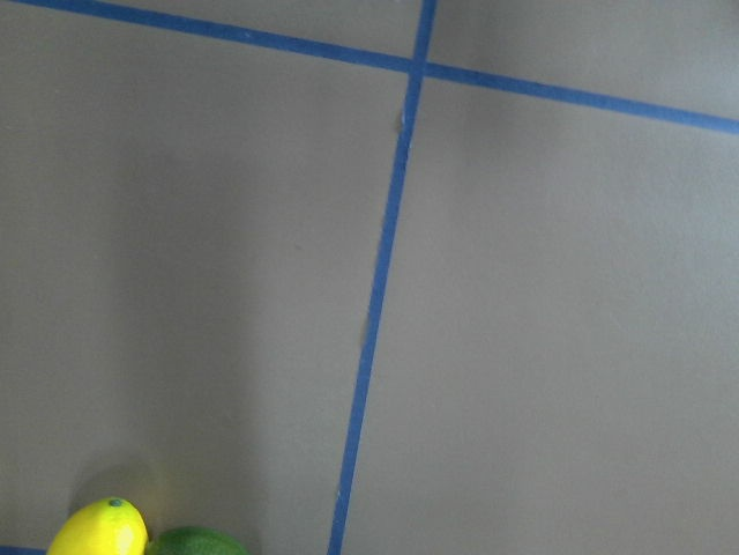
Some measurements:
distance camera to the point at (569, 357) (cm) = 40
camera depth of the point at (178, 168) (cm) = 36
distance between the point at (162, 376) and the point at (701, 146) (cm) = 42
lens-to-point at (718, 149) distance (cm) = 38
the point at (701, 146) distance from lens (cm) = 38
